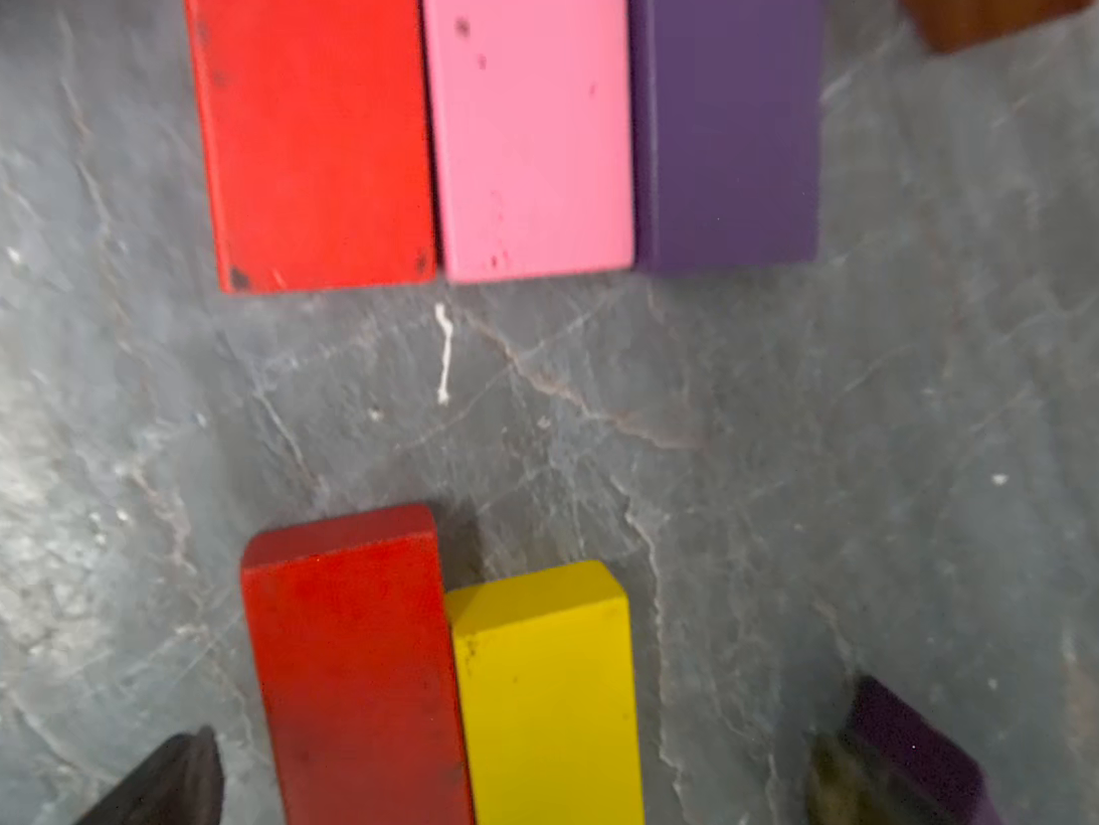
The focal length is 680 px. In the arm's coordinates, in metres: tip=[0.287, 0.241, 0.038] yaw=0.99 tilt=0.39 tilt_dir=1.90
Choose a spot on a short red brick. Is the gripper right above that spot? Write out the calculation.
Short red brick: at (350, 708)
Where the gripper would land: (492, 692)
Offset right in the image ≈ -0.022 m
Offset up in the image ≈ 0.001 m
Image right, in the arm's axes = (cos(yaw), sin(yaw)) = (cos(0.99), sin(0.99)) = (0.549, 0.836)
Image up, in the arm's axes = (-sin(yaw), cos(yaw)) = (-0.836, 0.549)
Move = offset right * image right + offset up * image up = -0.022 * (0.549, 0.836) + 0.001 * (-0.836, 0.549) = (-0.013, -0.018) m
Target = tip + move = (0.287, 0.241) + (-0.013, -0.018) = (0.274, 0.223) m
Length of the move = sqrt((-0.013)^2 + (-0.018)^2) = 0.022 m
Lined up (within 0.02 m)? 0.022 >= 0.02, so no
